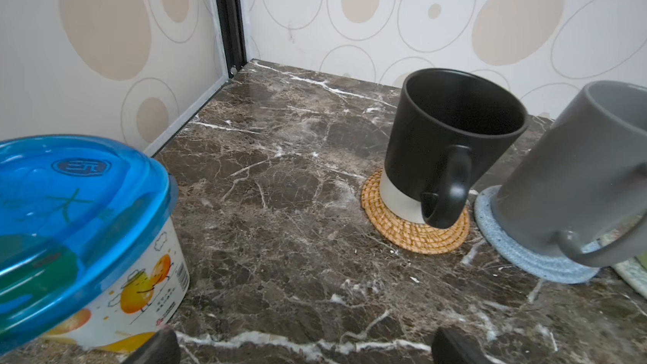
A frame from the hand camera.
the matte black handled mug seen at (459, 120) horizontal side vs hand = Right.
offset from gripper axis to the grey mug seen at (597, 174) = 20cm to the right and 2cm up.
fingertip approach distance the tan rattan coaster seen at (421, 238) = 13cm.
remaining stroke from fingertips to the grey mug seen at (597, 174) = 10cm.
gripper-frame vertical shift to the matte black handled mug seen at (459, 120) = 4cm up.
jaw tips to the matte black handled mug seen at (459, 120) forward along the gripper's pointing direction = 17cm.
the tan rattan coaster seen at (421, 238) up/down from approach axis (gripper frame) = 5cm down.
